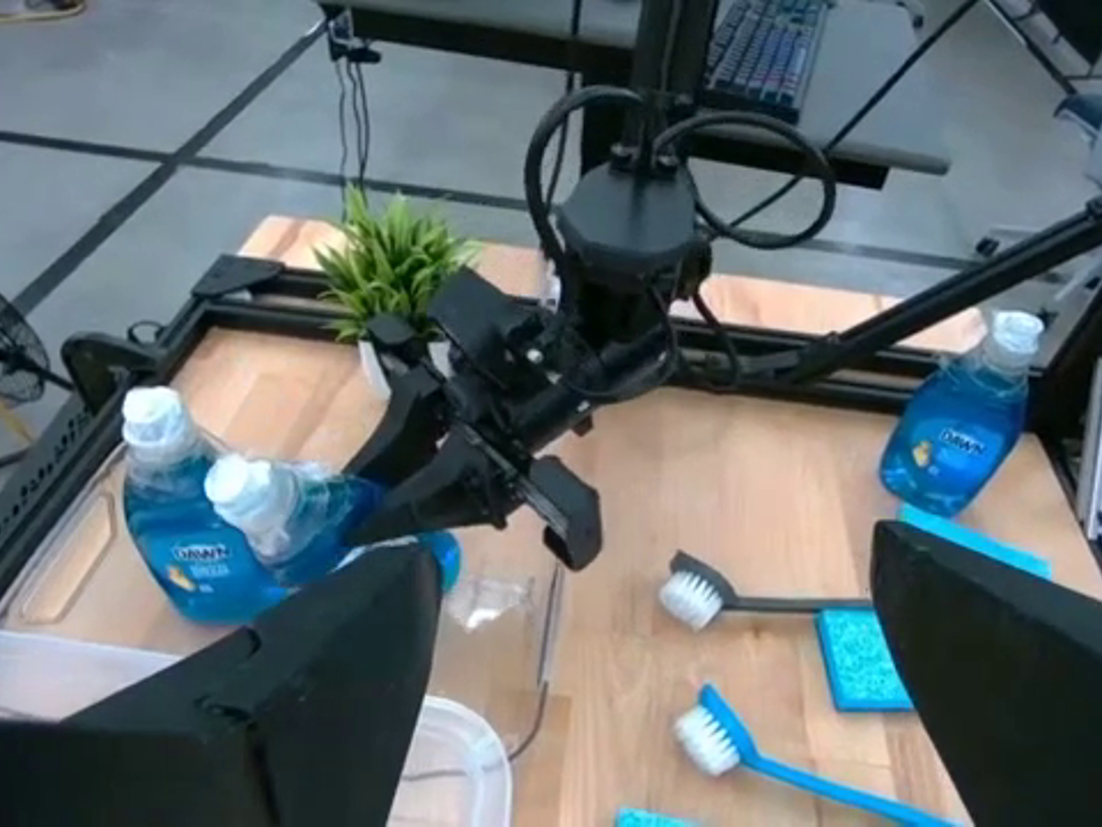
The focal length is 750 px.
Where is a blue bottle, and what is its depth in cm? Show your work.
Position in the image: (295, 506)
Endpoints: (208, 494), (343, 539)
Size in the image = √((343 − 208)² + (539 − 494)²) = 142 px
True size ≈ 6.6 cm
Depth = focal length × true size / size in the image = 750 × 6.6 / 142 = 34.9 cm
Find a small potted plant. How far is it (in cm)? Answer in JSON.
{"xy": [393, 263], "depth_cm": 51.6}
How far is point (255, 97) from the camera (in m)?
2.918
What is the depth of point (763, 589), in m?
0.499
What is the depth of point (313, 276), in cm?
67.3
